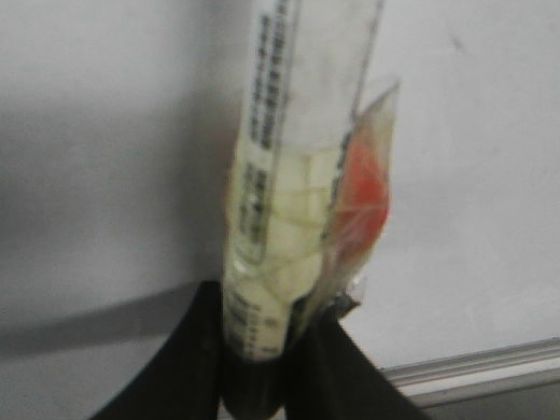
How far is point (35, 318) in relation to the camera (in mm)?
118

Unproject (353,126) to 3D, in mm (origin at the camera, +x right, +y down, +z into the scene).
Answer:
(12, -13, 85)

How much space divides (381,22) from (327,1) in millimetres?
39

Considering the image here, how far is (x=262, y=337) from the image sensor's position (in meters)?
0.087

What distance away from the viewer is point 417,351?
163 millimetres

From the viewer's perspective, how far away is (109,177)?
0.325 feet

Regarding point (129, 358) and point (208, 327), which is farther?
point (129, 358)

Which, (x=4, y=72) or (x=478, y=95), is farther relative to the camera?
(x=478, y=95)

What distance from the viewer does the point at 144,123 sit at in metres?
0.094

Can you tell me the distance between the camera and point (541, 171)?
0.410 ft

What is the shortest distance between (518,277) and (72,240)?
0.115 m

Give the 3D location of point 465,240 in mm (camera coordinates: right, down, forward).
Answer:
(46, 7, 135)

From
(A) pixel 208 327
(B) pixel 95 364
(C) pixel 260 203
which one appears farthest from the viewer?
(B) pixel 95 364

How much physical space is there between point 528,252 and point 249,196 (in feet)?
0.329

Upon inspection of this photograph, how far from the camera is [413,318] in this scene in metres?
0.151

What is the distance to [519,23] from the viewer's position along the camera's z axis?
0.323ft

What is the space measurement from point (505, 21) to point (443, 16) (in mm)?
13

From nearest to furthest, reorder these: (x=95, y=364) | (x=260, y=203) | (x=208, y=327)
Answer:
(x=260, y=203) < (x=208, y=327) < (x=95, y=364)

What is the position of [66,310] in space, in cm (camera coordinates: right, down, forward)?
(-4.7, 2.2, 11.8)

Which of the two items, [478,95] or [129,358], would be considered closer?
[478,95]

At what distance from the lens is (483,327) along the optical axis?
0.533 feet

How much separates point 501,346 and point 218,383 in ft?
0.373

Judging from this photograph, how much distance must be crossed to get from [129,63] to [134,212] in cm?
3.2
